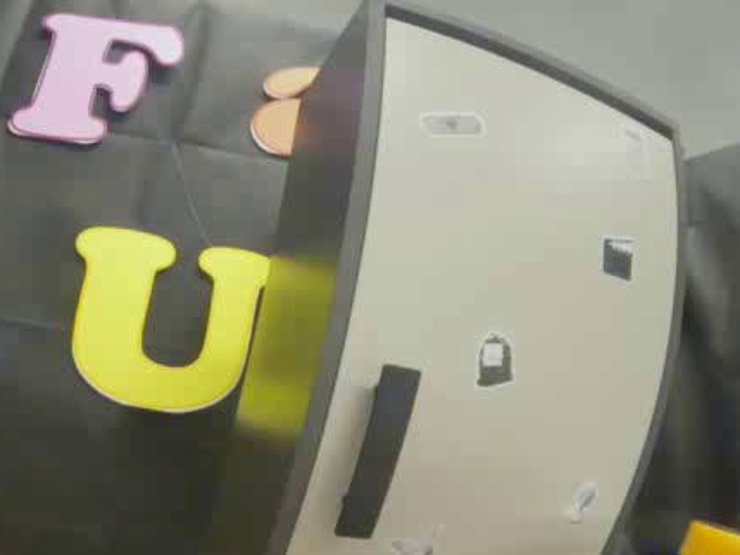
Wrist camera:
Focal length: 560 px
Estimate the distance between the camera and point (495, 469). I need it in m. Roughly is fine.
0.46 metres
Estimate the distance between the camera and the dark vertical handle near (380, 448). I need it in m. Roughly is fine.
0.39 metres
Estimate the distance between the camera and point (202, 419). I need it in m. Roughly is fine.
0.87 metres
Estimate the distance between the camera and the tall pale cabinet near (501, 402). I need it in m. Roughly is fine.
0.46 metres
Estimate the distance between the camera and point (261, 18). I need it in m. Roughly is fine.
1.12 metres
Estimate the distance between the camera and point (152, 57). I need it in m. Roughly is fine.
0.99 metres
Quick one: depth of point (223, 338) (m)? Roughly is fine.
0.90 metres
